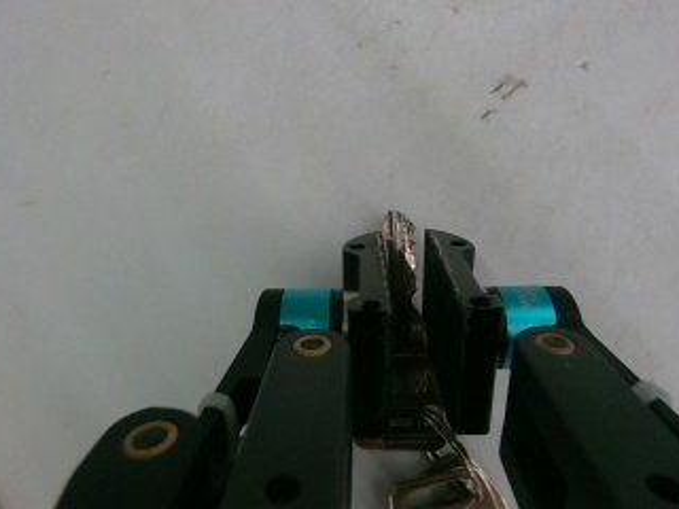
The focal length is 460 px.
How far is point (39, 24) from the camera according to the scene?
0.447 ft

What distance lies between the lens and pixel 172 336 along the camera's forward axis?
11.8 centimetres

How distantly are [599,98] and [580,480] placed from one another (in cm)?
10.4

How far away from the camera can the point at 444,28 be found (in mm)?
125

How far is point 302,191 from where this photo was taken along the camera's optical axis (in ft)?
0.40

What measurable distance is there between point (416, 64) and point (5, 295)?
126mm

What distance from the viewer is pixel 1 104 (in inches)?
5.24

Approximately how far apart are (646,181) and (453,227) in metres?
0.05

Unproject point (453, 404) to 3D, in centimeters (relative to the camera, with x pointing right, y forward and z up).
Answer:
(2.0, 8.0, -2.6)

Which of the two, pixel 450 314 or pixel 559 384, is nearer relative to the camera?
pixel 559 384

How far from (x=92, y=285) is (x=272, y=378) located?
3.23 inches

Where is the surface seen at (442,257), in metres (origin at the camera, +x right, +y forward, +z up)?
(0.019, 0.085, -0.001)

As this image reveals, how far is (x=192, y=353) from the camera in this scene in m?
0.12

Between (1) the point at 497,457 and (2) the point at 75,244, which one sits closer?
(1) the point at 497,457

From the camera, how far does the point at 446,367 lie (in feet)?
0.27

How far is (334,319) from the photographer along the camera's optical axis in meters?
0.08

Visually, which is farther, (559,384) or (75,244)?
(75,244)
